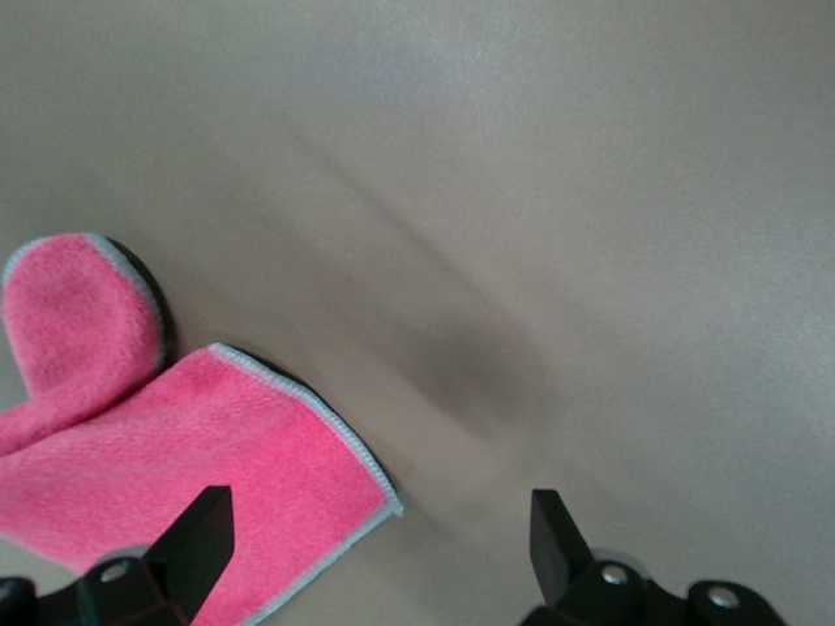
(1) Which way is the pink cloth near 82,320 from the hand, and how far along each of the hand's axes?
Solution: That's 137 mm left, 51 mm up and 63 mm forward.
